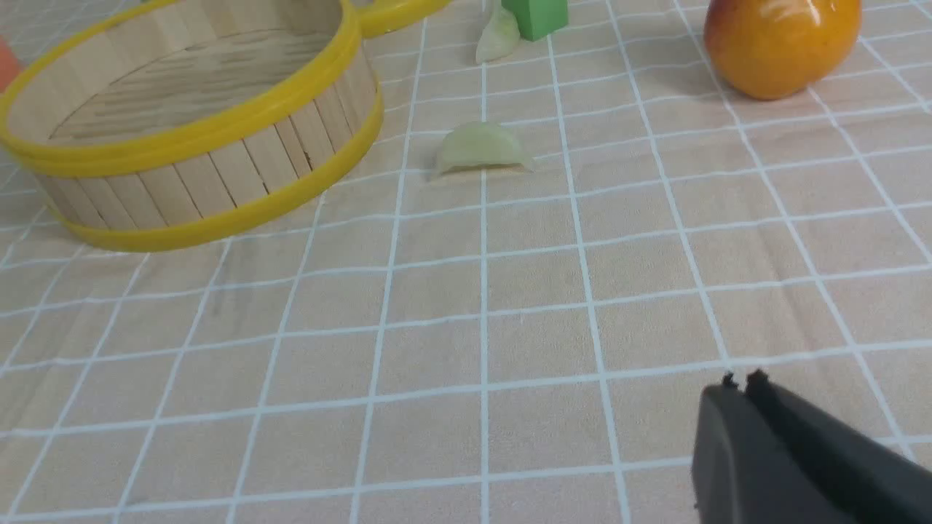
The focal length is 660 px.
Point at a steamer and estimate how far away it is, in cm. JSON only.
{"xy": [189, 131], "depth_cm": 34.3}
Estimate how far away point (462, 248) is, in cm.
34.3
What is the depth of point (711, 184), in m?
0.345
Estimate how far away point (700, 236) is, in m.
0.318
